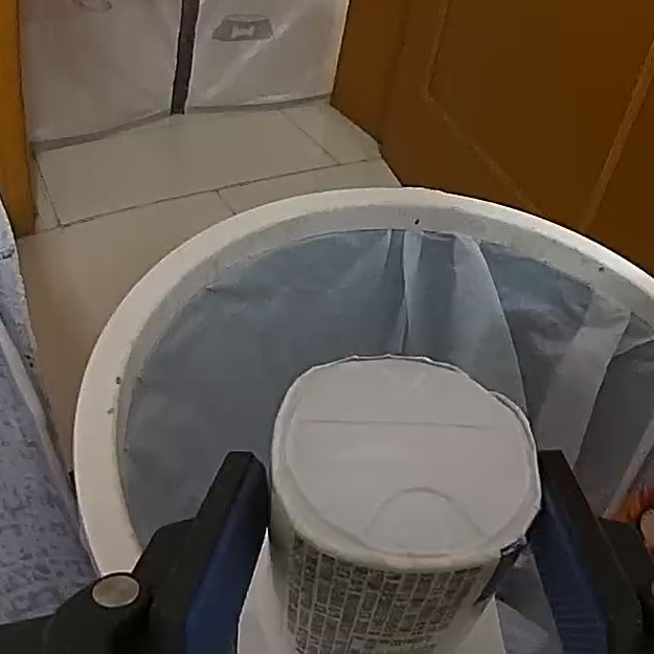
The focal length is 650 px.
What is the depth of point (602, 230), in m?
0.786
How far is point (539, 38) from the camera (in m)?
0.855
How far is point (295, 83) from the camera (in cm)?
146.8
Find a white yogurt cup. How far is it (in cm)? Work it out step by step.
Position in the image: (404, 474)
Edge pixels: (272, 512), (536, 512)
Size in pixels = 536 - 272 = 264 px
True size ≈ 4.3 cm
Depth = focal length * true size / size in pixels = 650 * 4.3 / 264 = 10.6 cm
